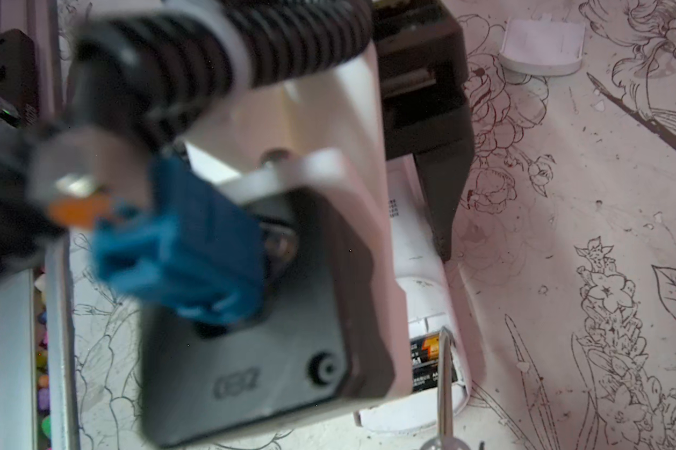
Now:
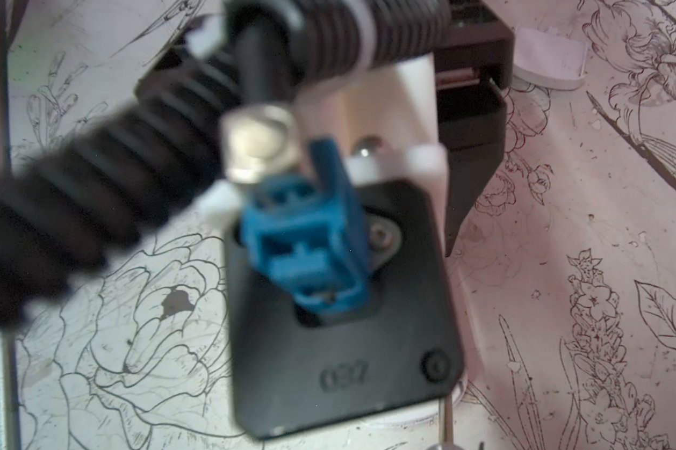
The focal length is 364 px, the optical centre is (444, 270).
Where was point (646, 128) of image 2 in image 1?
[655, 101]
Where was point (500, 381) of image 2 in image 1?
[509, 383]
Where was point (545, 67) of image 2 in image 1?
[540, 55]
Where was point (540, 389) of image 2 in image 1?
[552, 389]
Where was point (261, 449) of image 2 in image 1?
out of view
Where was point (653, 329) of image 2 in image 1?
out of view
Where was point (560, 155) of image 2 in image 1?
[561, 143]
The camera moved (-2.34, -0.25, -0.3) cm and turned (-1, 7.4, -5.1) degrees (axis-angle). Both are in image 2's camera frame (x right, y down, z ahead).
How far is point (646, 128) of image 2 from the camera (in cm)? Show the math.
In image 1: (655, 101)
Lens distortion: small, but non-square pixels can throw off triangulation
Depth ≈ 22.5 cm
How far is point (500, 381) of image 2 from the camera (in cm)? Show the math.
In image 1: (509, 383)
Lens distortion: small, but non-square pixels can throw off triangulation
Depth ≈ 17.6 cm
